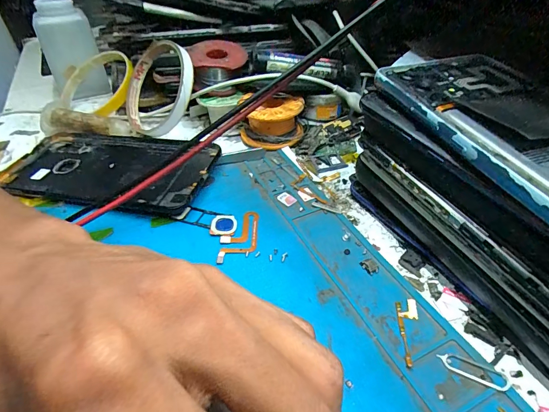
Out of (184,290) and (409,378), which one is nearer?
(184,290)

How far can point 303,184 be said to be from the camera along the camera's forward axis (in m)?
0.245

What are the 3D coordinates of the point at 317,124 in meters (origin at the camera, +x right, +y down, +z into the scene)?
(0.038, -0.072, 0.305)

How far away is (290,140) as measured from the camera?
28.8 centimetres

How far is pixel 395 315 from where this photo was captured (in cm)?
16.4

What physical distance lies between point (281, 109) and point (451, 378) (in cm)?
20.7

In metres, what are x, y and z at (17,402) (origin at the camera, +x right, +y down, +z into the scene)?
(-0.062, 0.047, 0.083)

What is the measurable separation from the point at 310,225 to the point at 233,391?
14.3 centimetres

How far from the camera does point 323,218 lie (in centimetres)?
21.9

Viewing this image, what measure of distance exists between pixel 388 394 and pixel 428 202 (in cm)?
8.7

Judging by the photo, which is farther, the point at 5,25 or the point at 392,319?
the point at 5,25

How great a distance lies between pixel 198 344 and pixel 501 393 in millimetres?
126

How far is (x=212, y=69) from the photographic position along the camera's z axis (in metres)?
0.300

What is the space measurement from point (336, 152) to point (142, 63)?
0.201m

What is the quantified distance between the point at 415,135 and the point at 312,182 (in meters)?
0.093

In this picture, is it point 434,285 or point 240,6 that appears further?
point 240,6

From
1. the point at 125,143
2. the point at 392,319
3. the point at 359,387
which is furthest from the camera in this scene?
the point at 125,143

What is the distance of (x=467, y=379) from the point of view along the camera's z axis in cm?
13.9

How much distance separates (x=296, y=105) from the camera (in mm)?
275

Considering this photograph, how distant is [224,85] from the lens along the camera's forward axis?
298 mm

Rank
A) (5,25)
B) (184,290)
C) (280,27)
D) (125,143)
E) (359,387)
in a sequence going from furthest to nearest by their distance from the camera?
(5,25) > (280,27) > (125,143) > (359,387) > (184,290)

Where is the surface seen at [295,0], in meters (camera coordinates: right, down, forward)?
(0.019, -0.187, 0.315)

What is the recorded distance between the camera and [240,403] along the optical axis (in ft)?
0.258
